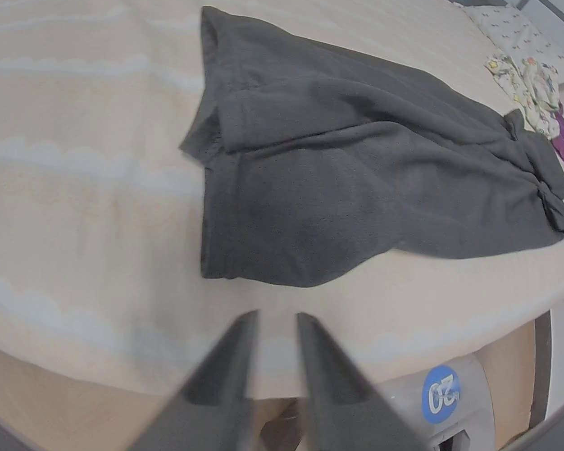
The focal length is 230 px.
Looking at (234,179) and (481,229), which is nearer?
(234,179)

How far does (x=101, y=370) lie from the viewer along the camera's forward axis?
8.0 centimetres

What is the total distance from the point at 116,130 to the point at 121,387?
13.0 centimetres

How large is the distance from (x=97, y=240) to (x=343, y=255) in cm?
11.3

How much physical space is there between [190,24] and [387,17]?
1.113 feet

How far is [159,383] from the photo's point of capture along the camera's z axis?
0.09 metres

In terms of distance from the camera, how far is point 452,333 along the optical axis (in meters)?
0.13

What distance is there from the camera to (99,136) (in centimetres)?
10.1

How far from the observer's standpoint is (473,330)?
14.0 centimetres

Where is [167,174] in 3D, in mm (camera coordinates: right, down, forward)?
(-57, -25, 107)

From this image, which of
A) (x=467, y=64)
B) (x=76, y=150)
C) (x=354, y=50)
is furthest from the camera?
(x=467, y=64)

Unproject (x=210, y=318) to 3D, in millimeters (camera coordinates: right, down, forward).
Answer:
(-30, 40, 95)

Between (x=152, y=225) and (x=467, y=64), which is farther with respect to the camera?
(x=467, y=64)

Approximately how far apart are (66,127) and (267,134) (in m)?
0.12

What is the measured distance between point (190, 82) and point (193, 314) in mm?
136

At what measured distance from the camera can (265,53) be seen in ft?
0.39

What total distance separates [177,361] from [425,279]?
0.14 metres

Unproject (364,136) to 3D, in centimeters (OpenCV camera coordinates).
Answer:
(4.9, -5.2, 12.8)

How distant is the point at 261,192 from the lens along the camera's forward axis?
10.7 cm

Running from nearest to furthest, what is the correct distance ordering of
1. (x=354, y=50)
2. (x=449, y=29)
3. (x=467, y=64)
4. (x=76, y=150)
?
(x=76, y=150), (x=354, y=50), (x=467, y=64), (x=449, y=29)

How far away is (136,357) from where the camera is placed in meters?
0.08

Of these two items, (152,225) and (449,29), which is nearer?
(152,225)

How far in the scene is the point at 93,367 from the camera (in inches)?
3.08
